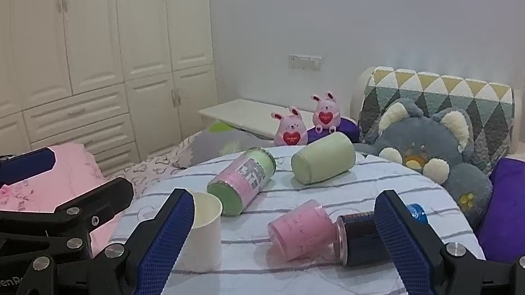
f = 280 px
A scan reads the image's pixels row by row starting from the bottom. Which does it reach first, the pink-and-green can at [242, 182] or the dark blue can at [361, 239]?
[A] the dark blue can [B] the pink-and-green can
[A] the dark blue can
Someone behind the camera is looking at the pink-and-green can at [242, 182]. Which way should they turn their head to see the pale green cup at [324, 158], left or right?
[A] right [B] left
[A] right
In a depth map from this camera where larger values mean farther, would the pale green cup at [324, 158] have a larger value than the dark blue can at [361, 239]?
[A] yes [B] no
[A] yes
Want the dark blue can at [361, 239] closer to the image centre? Push it from which side, right or left?
[A] right [B] left
[A] right
If you cropped inward from the left edge of this photo, which would be cut off first, the dark blue can at [361, 239] or the pink-and-green can at [242, 182]?
[A] the dark blue can [B] the pink-and-green can
[B] the pink-and-green can
